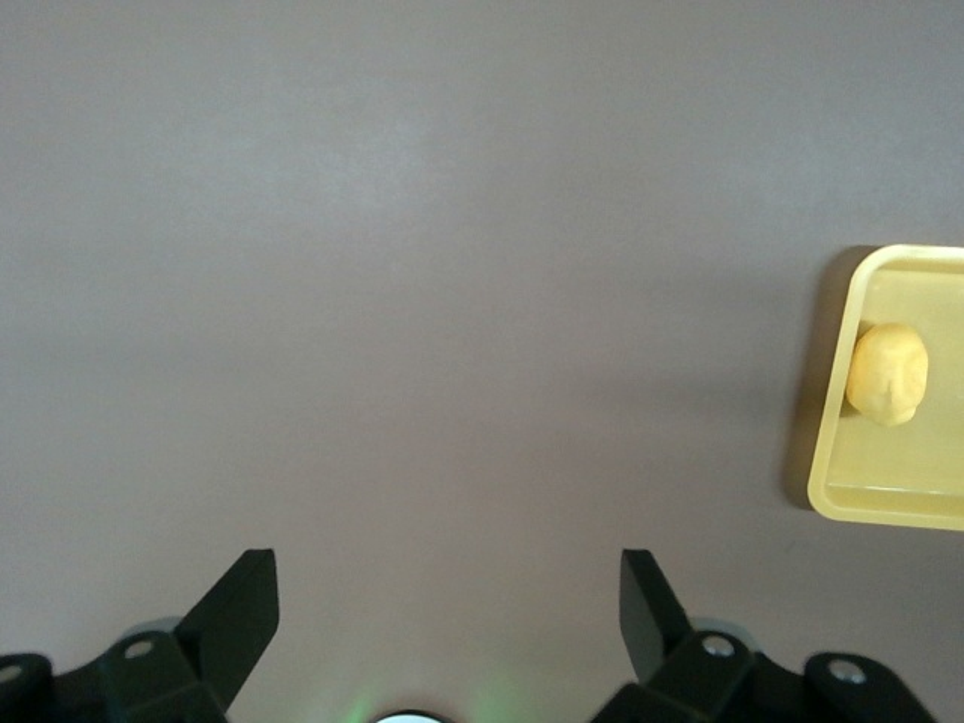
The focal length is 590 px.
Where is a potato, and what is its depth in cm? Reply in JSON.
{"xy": [889, 365], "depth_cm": 50.1}
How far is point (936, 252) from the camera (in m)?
0.50
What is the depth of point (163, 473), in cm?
65.9
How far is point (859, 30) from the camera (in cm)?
48.3
